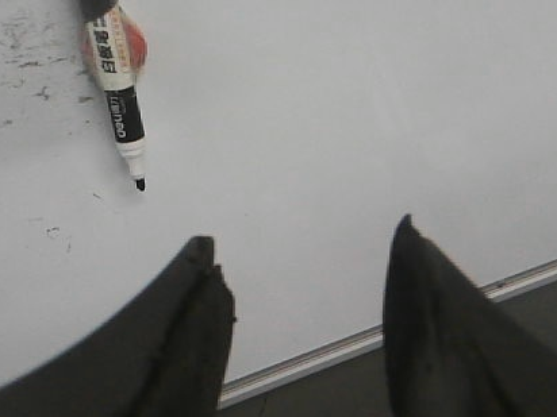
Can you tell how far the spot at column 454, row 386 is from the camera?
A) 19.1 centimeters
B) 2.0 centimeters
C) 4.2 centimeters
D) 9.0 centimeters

D

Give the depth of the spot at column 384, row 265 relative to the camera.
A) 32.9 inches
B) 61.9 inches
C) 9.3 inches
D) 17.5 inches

D

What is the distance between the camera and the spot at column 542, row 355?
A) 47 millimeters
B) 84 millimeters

B

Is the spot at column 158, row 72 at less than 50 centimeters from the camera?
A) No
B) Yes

B

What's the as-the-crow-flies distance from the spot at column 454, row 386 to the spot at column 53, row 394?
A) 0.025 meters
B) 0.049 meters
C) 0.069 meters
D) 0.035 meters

B

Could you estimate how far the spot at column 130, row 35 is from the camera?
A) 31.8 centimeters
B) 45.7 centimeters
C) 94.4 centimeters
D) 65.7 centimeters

A

